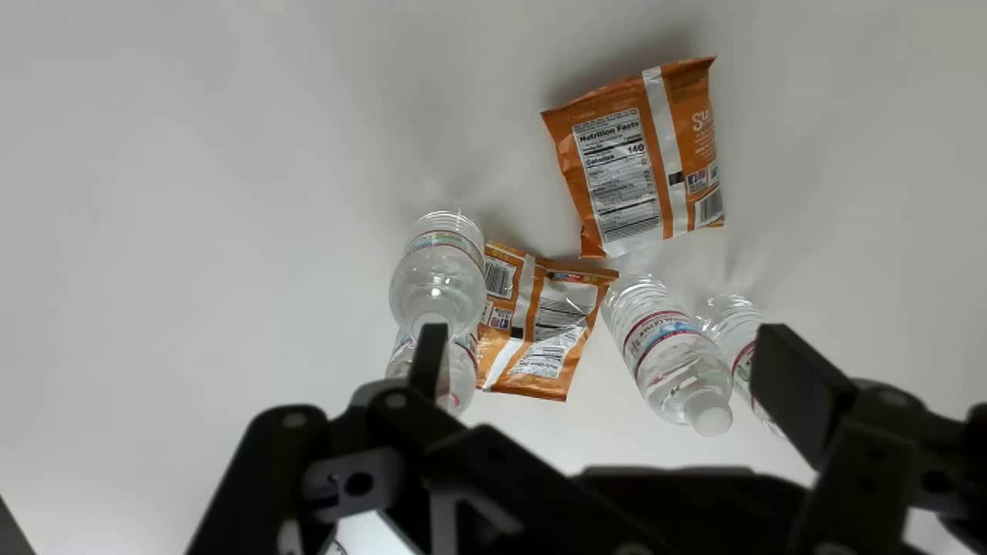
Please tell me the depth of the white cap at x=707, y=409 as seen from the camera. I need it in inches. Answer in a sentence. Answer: The depth of the white cap at x=707, y=409 is 14.1in.
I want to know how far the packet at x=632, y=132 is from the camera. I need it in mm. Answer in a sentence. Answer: The estimated depth of the packet at x=632, y=132 from the camera is 456mm.
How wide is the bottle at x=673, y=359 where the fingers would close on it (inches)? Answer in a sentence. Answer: The bottle at x=673, y=359 is roughly 2.3in across.
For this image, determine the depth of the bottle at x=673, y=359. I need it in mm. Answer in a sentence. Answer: Seen from the camera, the bottle at x=673, y=359 lies at a depth of 382mm.
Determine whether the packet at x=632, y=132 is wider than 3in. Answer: yes
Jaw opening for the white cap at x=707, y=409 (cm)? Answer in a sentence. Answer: The breadth of the white cap at x=707, y=409 is about 2.7cm.
